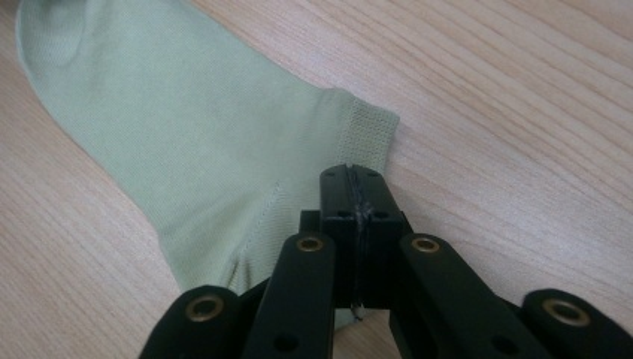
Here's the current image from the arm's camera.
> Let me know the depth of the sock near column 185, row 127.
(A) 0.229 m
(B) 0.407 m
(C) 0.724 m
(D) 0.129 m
(D) 0.129 m
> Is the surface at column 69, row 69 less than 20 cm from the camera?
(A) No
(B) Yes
(B) Yes
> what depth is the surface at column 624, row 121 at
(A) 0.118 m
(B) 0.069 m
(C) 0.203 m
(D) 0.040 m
(A) 0.118 m
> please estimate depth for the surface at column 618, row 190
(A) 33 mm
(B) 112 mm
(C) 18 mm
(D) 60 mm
(B) 112 mm
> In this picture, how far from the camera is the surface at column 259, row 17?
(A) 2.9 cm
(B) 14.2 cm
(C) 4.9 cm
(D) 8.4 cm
(B) 14.2 cm
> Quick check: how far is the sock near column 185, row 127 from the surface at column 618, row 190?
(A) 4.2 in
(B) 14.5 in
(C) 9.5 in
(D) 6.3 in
(D) 6.3 in
